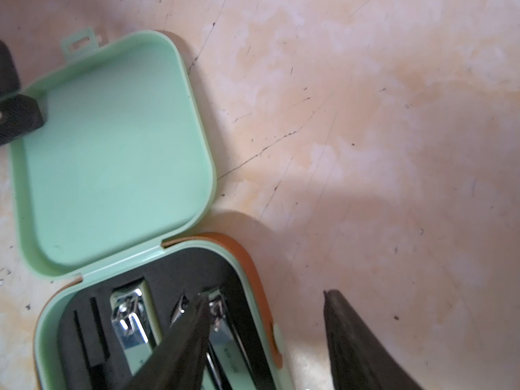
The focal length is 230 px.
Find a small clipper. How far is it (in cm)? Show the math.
Pixel: (136, 325)
Endpoints: (115, 334), (157, 321)
Size in pixels = sqrt((157 - 115)^2 + (334 - 321)^2) = 44 px
Actual size ≈ 2.2 cm
Depth = focal length * actual size / size in pixels = 230 * 2.2 / 44 = 11.5 cm
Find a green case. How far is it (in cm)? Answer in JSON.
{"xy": [113, 172], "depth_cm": 13.1}
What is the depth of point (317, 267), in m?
0.120
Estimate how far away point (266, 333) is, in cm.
11.1
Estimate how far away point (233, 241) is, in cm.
12.3
